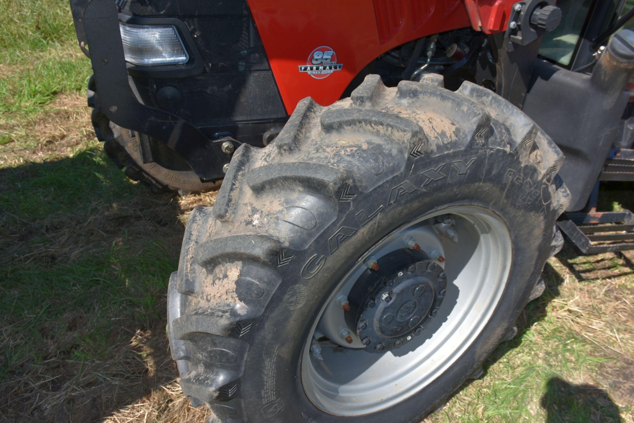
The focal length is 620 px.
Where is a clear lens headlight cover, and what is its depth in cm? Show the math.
Position in the image: (152, 45)
Endpoints: (121, 38), (188, 54)
Apparent span = √((188 − 121)² + (54 − 38)²) = 69 px
True span ≈ 18.2 cm
Depth = focal length × true span ÷ apparent span = 620 × 18.2 ÷ 69 = 163.5 cm
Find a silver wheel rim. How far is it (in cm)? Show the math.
Position in the image: (419, 352)
Endpoints: (322, 409), (504, 225)
Apparent span = √((504 − 322)² + (409 − 225)²) = 259 px
True span ≈ 71.1 cm
Depth = focal length × true span ÷ apparent span = 620 × 71.1 ÷ 259 = 170.2 cm
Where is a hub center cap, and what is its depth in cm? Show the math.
Position in the image: (398, 301)
Endpoints: (360, 339), (435, 263)
Apparent span = √((435 − 360)² + (339 − 263)²) = 107 px
True span ≈ 27.2 cm
Depth = focal length × true span ÷ apparent span = 620 × 27.2 ÷ 107 = 157.6 cm
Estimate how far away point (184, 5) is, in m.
1.621
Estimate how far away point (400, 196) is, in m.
1.344
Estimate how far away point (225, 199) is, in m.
1.374
